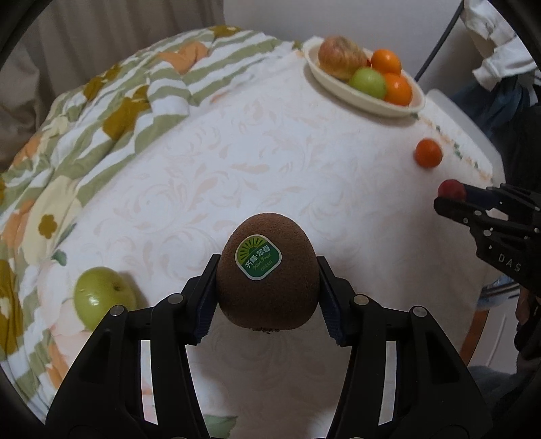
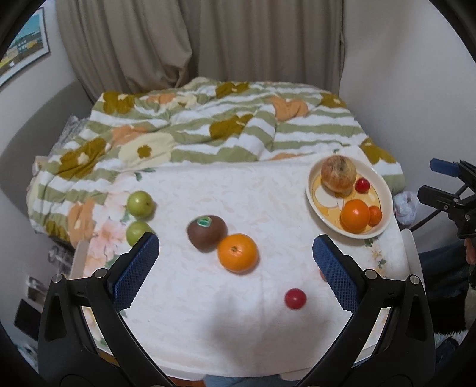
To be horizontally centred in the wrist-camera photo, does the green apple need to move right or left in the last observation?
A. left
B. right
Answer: B
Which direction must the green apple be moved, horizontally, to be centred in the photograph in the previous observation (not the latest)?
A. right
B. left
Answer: A
